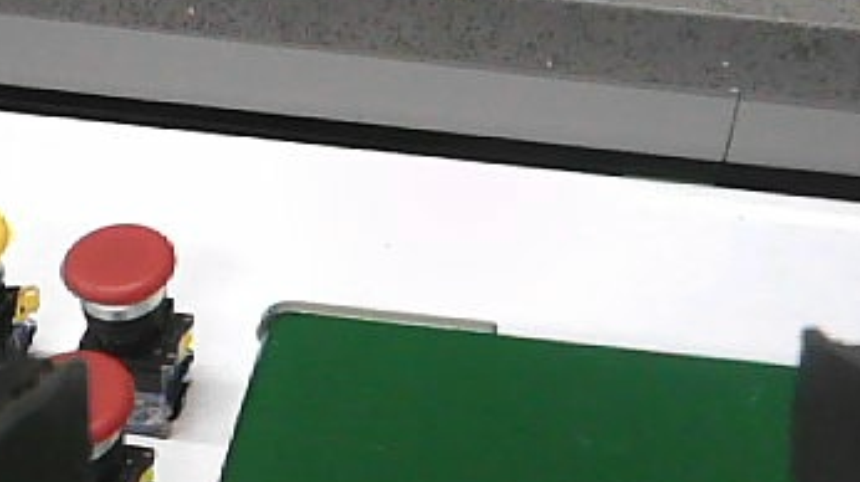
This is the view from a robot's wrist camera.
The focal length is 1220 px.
Operator: Does the red button at (115, 264) fit in 0.66 inches of space side to side? Answer in JSON.
Robot: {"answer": false}
